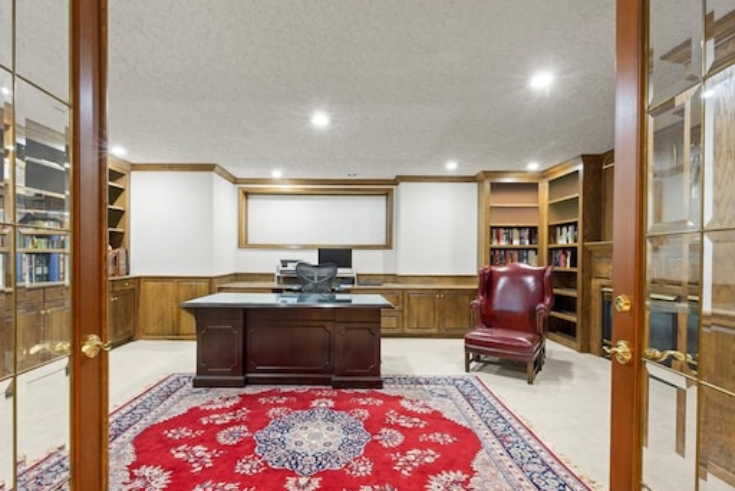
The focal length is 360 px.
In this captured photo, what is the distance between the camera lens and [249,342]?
3.33m

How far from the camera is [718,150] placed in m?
0.99

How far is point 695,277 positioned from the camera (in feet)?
3.33

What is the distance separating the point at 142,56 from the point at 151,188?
3.22m

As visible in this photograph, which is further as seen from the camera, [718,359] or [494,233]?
[494,233]

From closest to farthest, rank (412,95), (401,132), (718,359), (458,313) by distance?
(718,359) → (412,95) → (401,132) → (458,313)

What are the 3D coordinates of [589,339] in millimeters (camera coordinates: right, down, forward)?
(2825, 1224, 4722)

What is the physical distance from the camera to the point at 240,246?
19.8 feet

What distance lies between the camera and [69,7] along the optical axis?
1050 millimetres

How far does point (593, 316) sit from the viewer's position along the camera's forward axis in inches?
184

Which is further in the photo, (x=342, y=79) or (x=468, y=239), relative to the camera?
(x=468, y=239)

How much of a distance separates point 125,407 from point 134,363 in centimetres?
136

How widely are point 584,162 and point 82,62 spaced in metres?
5.21

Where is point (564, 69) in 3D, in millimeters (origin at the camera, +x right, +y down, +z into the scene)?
(1360, -1211, 2651)

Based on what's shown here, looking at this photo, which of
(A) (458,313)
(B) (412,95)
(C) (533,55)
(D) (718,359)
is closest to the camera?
(D) (718,359)

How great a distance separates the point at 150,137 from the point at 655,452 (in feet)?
15.6

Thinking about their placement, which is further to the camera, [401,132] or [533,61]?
[401,132]

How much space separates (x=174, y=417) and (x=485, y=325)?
3.29 metres

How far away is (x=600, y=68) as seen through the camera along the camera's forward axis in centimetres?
262

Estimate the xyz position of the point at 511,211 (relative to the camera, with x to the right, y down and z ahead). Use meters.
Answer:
(2.31, -0.52, 6.01)

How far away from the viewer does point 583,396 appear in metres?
3.22

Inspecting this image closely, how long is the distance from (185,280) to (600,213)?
5.71 metres

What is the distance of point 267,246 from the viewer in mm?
6034
